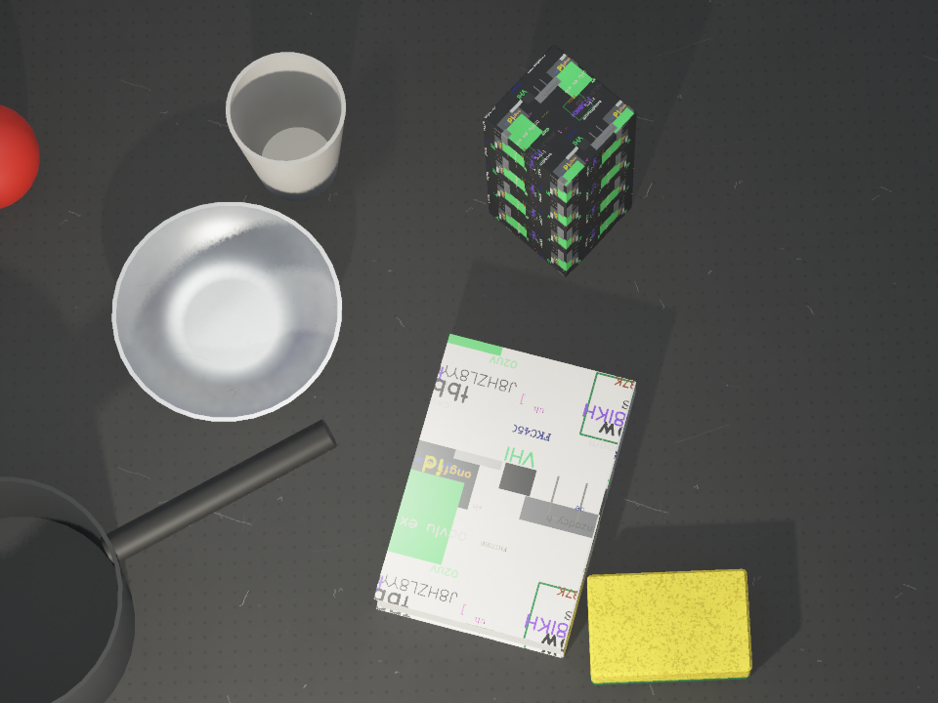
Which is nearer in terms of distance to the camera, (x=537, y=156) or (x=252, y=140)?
(x=537, y=156)

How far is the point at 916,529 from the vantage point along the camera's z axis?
2.513 meters

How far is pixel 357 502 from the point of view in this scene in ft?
8.300

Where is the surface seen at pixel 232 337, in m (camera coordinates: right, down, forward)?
(-0.170, -0.010, 2.563)

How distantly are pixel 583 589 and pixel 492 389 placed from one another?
155mm

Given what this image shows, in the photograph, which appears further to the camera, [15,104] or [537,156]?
[15,104]

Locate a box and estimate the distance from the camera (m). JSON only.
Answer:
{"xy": [560, 160], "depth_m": 2.389}

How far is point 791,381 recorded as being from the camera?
254.7 cm

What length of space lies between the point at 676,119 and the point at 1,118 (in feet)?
1.602

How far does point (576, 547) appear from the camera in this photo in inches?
97.75

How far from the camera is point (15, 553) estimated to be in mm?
2522

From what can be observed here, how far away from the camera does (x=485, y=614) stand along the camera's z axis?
97.28 inches

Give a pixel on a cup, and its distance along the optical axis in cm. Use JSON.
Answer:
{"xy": [288, 123], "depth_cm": 260.1}

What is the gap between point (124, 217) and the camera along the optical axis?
8.515ft

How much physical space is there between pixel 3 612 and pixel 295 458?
255 mm

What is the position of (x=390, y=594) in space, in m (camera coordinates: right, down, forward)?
(-0.055, 0.168, 2.477)

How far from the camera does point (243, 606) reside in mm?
2510

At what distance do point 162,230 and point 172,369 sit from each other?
0.100m
